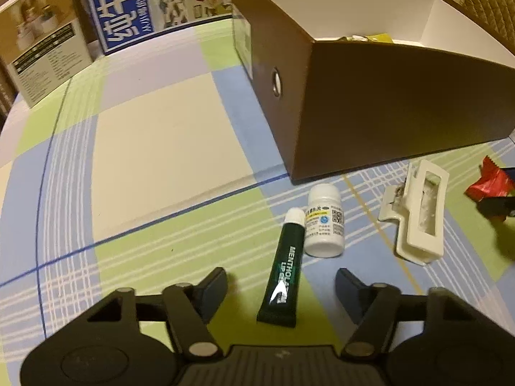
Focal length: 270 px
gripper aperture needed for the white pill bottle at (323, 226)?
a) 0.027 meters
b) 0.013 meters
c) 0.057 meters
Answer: a
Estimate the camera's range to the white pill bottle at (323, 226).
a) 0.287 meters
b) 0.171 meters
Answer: b
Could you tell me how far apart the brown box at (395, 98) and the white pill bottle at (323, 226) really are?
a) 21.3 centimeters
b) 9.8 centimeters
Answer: b
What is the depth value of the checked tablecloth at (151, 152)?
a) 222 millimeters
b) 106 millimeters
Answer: a
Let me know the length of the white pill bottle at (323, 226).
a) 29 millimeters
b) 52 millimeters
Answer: b
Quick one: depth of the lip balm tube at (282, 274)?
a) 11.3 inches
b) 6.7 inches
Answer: b
